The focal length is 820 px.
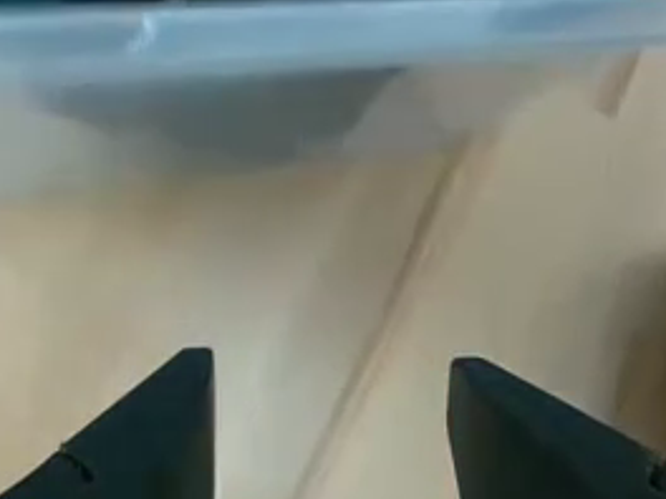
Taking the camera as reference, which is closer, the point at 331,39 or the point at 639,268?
the point at 331,39

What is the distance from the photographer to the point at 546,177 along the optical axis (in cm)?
35.5

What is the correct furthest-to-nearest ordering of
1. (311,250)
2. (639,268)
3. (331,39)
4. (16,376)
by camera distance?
(639,268), (311,250), (16,376), (331,39)

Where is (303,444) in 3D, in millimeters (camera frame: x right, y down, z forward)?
(-11, 70, 293)

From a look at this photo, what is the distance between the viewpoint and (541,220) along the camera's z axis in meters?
0.35

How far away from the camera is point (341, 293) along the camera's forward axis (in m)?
0.31

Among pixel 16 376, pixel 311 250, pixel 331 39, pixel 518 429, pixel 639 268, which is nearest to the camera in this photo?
pixel 518 429

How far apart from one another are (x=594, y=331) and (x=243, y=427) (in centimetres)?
15.3

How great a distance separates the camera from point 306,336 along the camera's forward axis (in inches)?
11.92

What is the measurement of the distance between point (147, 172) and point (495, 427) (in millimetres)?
228

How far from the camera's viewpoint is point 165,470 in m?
0.07

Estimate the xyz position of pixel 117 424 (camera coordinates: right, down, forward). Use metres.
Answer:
(-0.022, 0.018, 0.081)

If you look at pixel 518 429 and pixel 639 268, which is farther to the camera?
pixel 639 268

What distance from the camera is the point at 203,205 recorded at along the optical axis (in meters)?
0.30

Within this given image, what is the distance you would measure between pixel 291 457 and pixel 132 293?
0.266ft

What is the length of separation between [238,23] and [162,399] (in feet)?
0.34

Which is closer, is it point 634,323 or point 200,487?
point 200,487

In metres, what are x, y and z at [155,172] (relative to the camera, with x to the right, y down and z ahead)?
(-0.066, -0.028, 0.298)

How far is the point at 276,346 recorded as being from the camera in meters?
0.30

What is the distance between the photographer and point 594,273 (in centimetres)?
35.2

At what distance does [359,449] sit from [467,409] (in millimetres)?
206

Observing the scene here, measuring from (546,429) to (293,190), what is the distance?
237mm

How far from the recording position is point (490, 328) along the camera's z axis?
1.081ft
